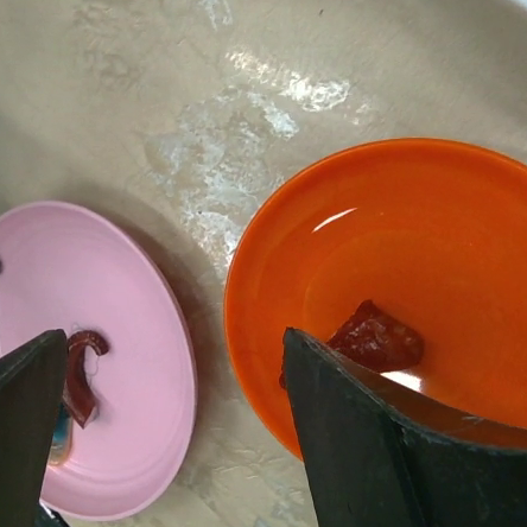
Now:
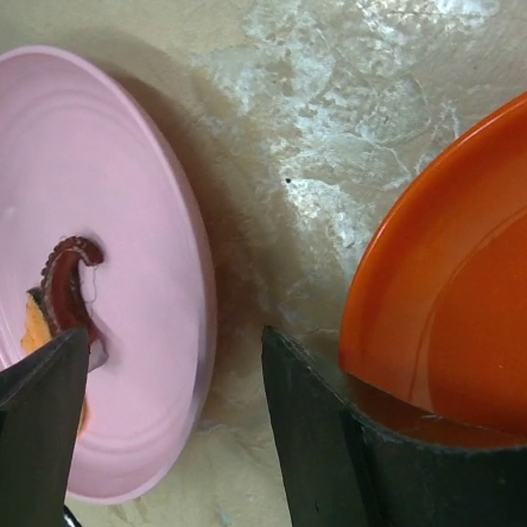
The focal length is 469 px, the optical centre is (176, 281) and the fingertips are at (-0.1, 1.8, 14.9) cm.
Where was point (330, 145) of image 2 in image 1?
[223, 193]
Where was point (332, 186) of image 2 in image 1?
[224, 216]
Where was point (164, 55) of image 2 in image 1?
[127, 134]
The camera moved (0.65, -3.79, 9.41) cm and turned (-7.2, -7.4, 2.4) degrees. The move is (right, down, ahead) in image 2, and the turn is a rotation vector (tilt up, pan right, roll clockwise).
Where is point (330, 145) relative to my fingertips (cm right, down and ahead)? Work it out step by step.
Same point in image 1: (223, 193)
Lens distortion: small
Without the rotation = (223, 193) rotated by (7.2, 7.4, -2.4) degrees = (283, 124)
Disparity in x = 283 - 330 = -47 px
Pixels from centre = 283 - 176 = 107 px
Depth = (focal length · move right - pixels from centre · move ahead) / disparity = (469 · 0.65 - 107 · 9.41) / (-47) = (304.85 - 1006.87) / (-47) = -702.02 / (-47) = 14.9 cm
Right of the camera = (x - centre x) · depth / focal length = (330 - 176) · 14.9 / 469 = 4.9 cm
Down from the camera = (y - centre y) · depth / focal length = (145 - 281) · 14.9 / 469 = -4.3 cm
From the fingertips = (right, down, depth) - fingertips = (4.9, -4.3, 14.9) - (-0.1, 1.8, 14.9) = (5.0, -6.1, 0.0) cm
Would the fingertips close on that exact spot? no
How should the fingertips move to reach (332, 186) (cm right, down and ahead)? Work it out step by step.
Same point in image 1: (224, 216)
Lens distortion: small
Without the rotation = (224, 216) rotated by (7.2, 7.4, -2.4) degrees = (284, 149)
Disparity in x = 284 - 332 = -48 px
Pixels from centre = 284 - 176 = 108 px
Depth = (focal length · move right - pixels from centre · move ahead) / disparity = (469 · 0.65 - 108 · 9.41) / (-48) = (304.85 - 1016.28) / (-48) = -711.43 / (-48) = 14.8 cm
Right of the camera = (x - centre x) · depth / focal length = (332 - 176) · 14.8 / 469 = 4.9 cm
Down from the camera = (y - centre y) · depth / focal length = (186 - 281) · 14.8 / 469 = -3.0 cm
From the fingertips = (right, down, depth) - fingertips = (4.9, -3.0, 14.8) - (-0.1, 1.8, 14.9) = (5.0, -4.8, -0.1) cm
Would the fingertips close on that exact spot? no
